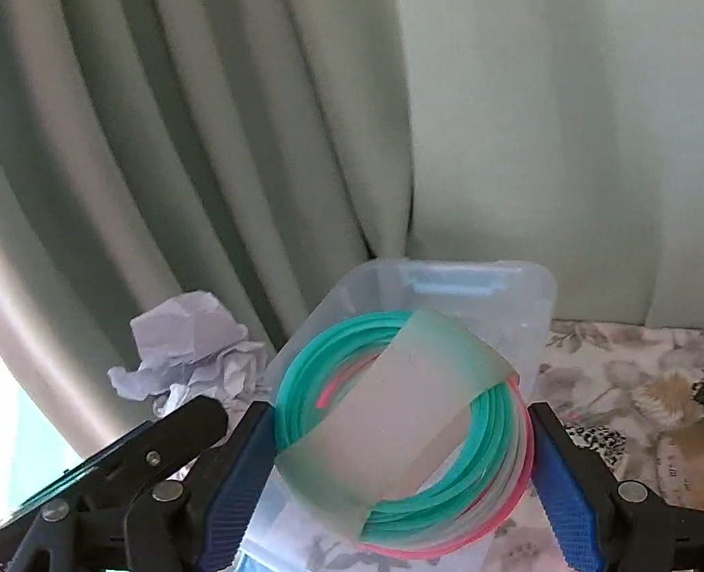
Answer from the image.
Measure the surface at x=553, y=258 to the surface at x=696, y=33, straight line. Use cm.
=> ~27.4 cm
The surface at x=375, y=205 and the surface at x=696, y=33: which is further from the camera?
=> The surface at x=375, y=205
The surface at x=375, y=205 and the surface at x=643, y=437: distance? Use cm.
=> ~37.7 cm
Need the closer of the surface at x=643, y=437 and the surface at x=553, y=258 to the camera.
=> The surface at x=643, y=437
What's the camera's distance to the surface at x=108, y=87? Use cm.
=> ~26.9 cm
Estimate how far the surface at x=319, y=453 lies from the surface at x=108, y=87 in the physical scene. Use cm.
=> ~32.4 cm
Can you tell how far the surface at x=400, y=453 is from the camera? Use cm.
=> ~9.8 cm
